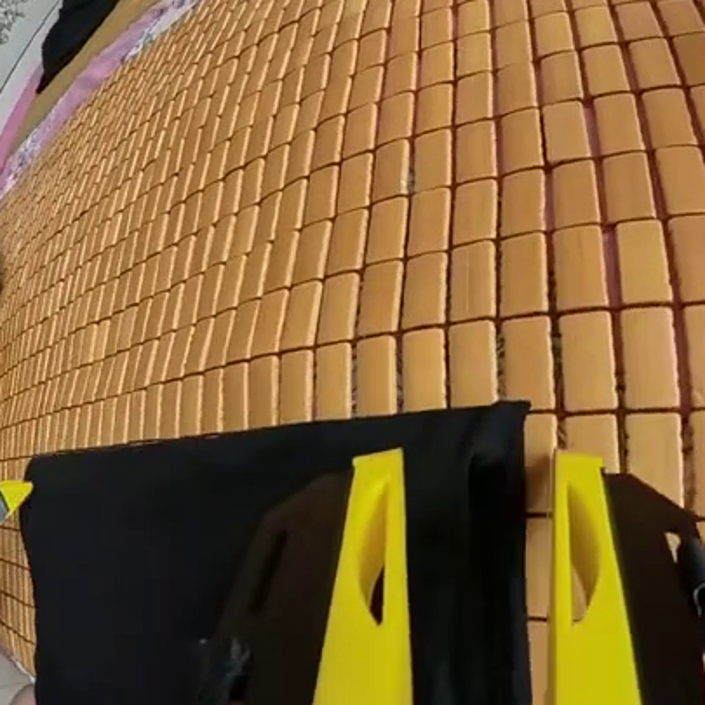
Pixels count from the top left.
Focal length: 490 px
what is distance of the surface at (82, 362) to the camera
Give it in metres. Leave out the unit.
0.498

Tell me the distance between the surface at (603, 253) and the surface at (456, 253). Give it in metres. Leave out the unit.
0.074

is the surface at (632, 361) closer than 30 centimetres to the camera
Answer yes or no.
Yes

